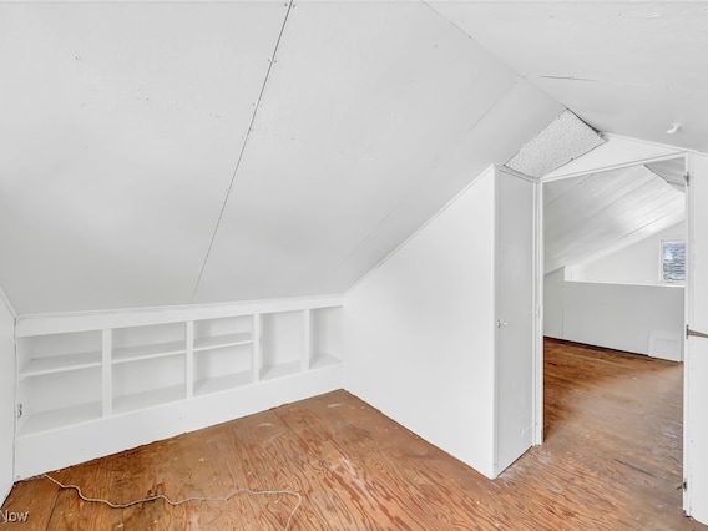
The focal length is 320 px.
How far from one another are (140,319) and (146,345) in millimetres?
391

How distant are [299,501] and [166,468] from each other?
34.6 inches

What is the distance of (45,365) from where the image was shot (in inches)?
77.5

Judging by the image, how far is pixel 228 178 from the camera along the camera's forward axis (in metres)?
1.40

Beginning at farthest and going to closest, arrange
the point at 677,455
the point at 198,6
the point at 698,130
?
1. the point at 677,455
2. the point at 698,130
3. the point at 198,6

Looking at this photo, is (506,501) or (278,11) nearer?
(278,11)

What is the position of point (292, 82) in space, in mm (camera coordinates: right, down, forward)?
(-207, -617, 1089)

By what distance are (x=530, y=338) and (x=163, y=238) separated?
89.6 inches

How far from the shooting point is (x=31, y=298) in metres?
1.76

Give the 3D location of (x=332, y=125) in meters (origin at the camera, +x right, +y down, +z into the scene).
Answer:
(-0.09, -0.57, 1.30)

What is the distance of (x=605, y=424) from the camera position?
2.42m

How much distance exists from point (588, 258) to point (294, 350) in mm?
4936

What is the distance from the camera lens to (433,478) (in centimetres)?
184

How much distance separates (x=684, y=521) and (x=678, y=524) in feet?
0.14

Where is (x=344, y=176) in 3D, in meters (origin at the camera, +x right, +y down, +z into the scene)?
(-0.04, -0.44, 1.58)

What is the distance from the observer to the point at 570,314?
15.8 ft

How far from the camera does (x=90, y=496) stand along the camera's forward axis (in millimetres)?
1686

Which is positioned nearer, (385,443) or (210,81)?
(210,81)

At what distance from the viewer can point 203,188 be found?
1.42 metres

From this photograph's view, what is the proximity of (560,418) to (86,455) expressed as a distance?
3305 mm

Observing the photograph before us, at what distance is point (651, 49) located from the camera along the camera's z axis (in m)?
0.80

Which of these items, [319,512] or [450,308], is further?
[450,308]

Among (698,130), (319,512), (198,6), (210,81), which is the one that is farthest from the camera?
(319,512)
